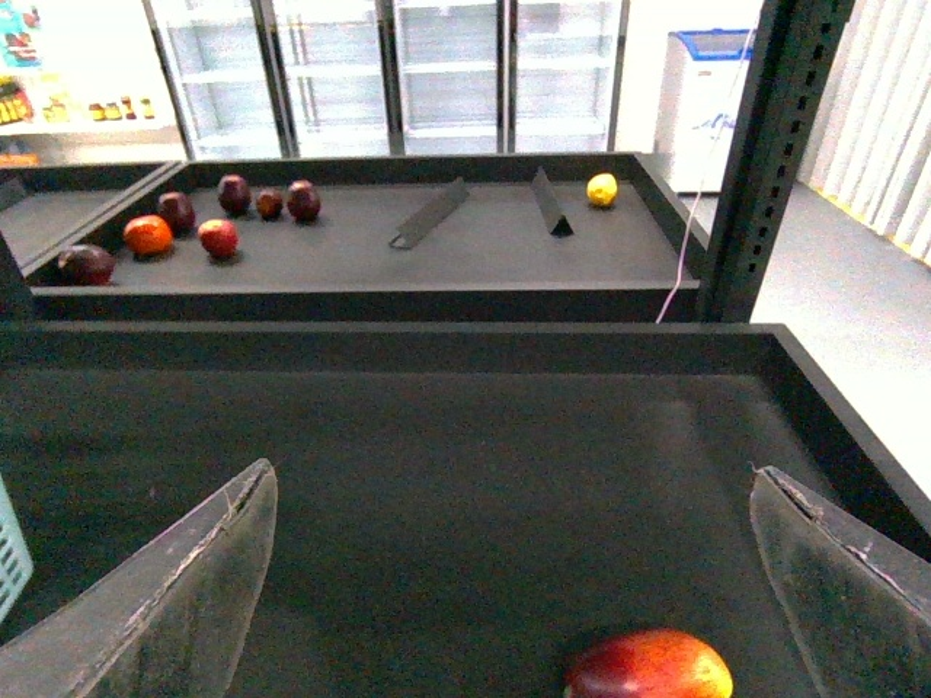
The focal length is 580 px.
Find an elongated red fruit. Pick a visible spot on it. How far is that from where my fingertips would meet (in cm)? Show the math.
Where the fingertips would meet: at (511, 486), depth ≈ 10.0 cm
Elongated red fruit: at (650, 671), depth ≈ 40.4 cm
Forward = object depth - fingertip depth = 40.4 - 10.0 = 30.4 cm
Right of the fingertips ≈ 12.2 cm
Down from the fingertips ≈ 19.9 cm
Total distance = √(forward² + right² + down²) = √(30.4² + 12.2² + 19.9²) = 38.3 cm
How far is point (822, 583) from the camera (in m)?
0.083
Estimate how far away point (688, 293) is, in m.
0.862
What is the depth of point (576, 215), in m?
1.329
